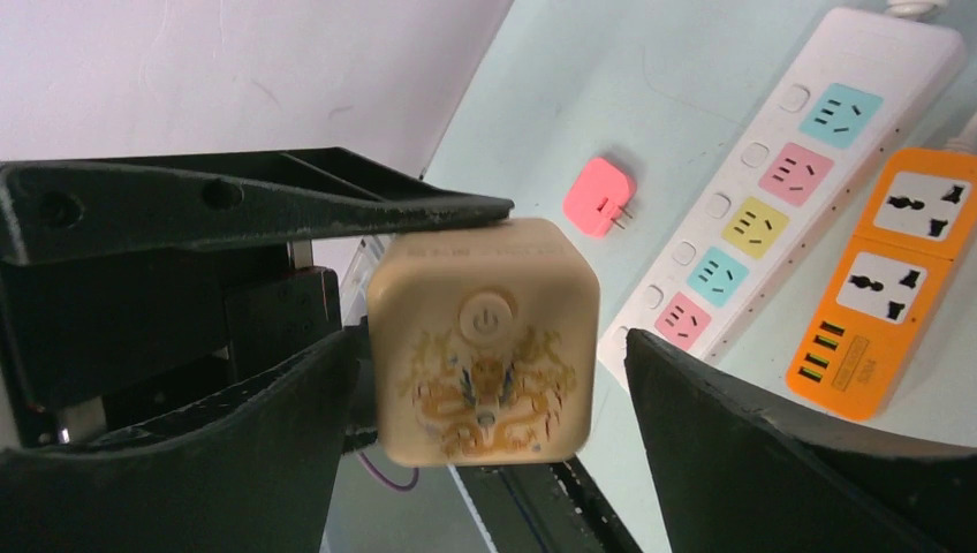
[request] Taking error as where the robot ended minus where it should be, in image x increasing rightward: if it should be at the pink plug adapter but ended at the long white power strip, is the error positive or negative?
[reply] positive
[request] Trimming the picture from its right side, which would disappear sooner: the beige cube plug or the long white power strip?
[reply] the long white power strip
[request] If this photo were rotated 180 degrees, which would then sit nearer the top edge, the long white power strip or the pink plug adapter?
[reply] the pink plug adapter
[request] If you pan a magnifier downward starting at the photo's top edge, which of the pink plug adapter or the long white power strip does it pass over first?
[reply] the long white power strip
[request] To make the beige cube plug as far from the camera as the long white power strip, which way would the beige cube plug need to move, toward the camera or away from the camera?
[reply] away from the camera
